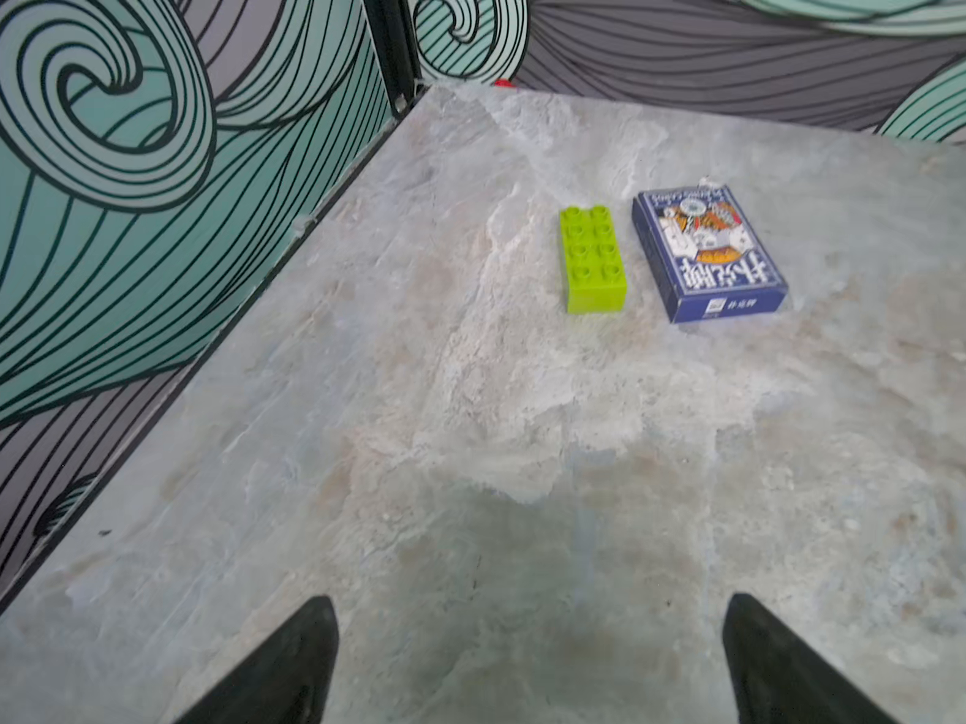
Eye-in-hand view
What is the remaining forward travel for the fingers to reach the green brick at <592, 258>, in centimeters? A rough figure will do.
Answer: 18 centimeters
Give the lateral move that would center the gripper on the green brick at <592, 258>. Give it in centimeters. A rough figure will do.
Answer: right: 4 centimeters
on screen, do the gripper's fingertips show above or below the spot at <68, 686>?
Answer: above
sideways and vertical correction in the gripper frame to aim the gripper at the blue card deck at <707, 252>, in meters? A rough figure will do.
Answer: right: 0.10 meters / up: 0.04 meters
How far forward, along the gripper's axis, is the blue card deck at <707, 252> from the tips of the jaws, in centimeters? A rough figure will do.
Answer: 18 centimeters
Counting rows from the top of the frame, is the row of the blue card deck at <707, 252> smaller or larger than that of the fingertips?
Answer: smaller
